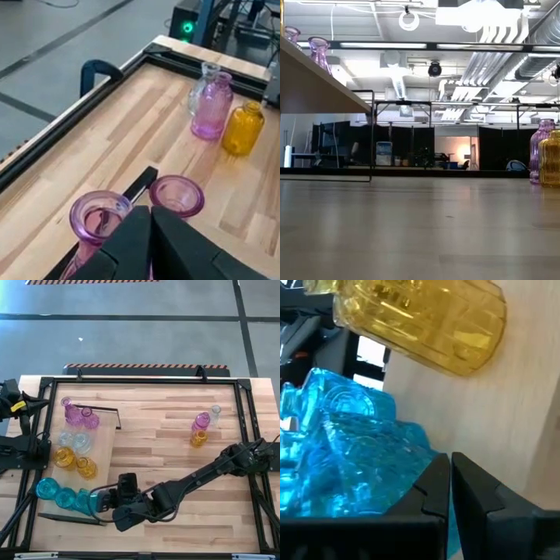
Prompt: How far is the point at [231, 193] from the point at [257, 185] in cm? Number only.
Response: 5.7

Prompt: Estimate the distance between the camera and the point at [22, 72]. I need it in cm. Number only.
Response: 247.3

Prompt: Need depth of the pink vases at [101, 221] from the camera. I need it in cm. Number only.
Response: 17.7

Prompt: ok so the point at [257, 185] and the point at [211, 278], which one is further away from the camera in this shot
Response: point at [257, 185]

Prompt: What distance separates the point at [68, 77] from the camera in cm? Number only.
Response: 250.0

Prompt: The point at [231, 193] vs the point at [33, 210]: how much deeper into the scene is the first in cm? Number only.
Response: 8.2

